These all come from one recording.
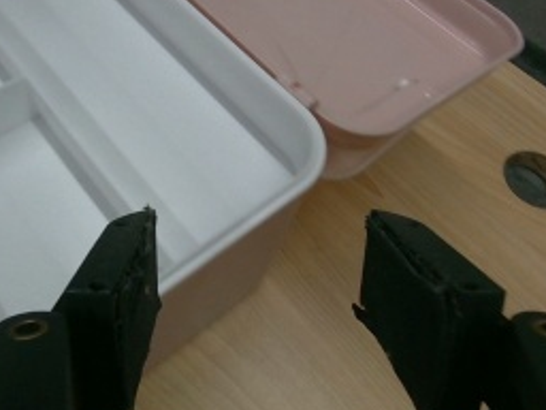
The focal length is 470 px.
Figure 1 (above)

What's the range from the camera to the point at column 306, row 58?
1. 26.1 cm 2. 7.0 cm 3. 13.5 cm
1. 26.1 cm
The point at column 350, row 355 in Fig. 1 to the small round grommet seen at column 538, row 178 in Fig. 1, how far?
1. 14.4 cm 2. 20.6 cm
2. 20.6 cm
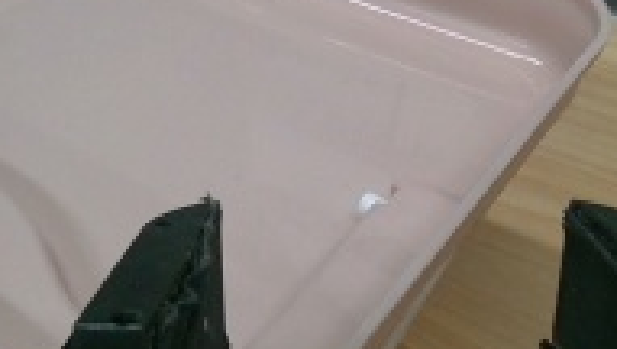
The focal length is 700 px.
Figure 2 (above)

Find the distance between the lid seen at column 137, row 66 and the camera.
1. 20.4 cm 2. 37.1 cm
1. 20.4 cm
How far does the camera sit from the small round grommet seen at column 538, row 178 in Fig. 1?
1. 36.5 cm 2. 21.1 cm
1. 36.5 cm
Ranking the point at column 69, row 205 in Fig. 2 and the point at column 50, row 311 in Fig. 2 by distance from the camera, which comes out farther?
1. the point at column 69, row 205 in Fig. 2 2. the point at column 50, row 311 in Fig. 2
1. the point at column 69, row 205 in Fig. 2
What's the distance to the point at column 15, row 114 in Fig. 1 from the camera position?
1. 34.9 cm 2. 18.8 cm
2. 18.8 cm
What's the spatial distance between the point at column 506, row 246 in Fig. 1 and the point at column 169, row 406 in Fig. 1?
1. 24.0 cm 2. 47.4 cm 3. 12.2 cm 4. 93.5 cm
1. 24.0 cm
